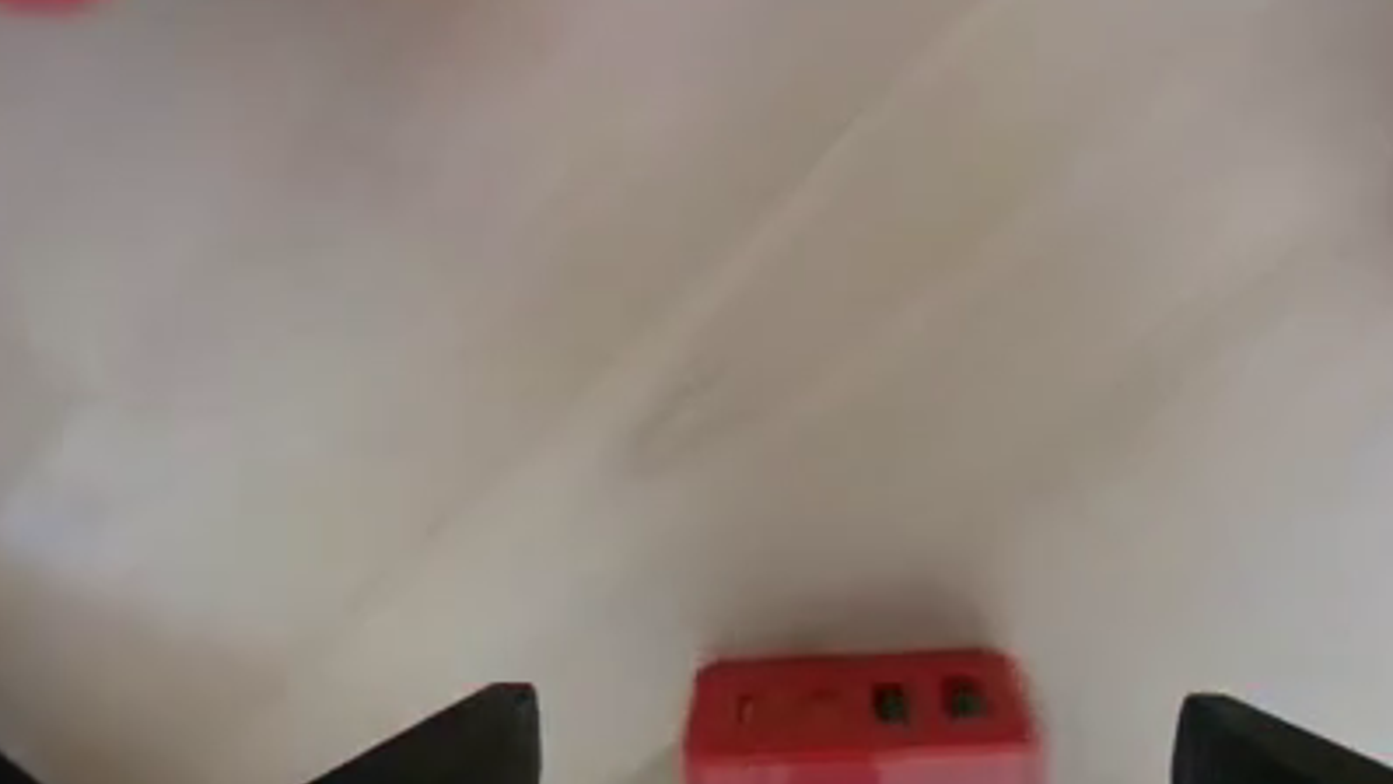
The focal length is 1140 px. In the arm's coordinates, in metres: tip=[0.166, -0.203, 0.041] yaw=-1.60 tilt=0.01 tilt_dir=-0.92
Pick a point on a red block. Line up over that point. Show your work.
Red block: pixel (862, 754)
Where the gripper would land: (815, 547)
Offset right in the picture ≈ 0.005 m
Offset up in the picture ≈ -0.018 m
Picture right, in the arm's axes = (cos(yaw), sin(yaw)) = (cos(-1.60), sin(-1.60)) = (-0.029, -1.000)
Picture up, in the arm's axes = (-sin(yaw), cos(yaw)) = (1.000, -0.029)
Move = offset right × picture right + offset up × picture up = 0.005 × (-0.029, -1.000) + (-0.018) × (1.000, -0.029) = (-0.018, -0.004) m
Target = tip + move = (0.166, -0.203) + (-0.018, -0.004) = (0.148, -0.207) m
Length of the move = √((-0.018)² + (-0.004)²) = 0.018 m
Lined up to begin with (within 0.02 m)? 0.018 < 0.02, so yes
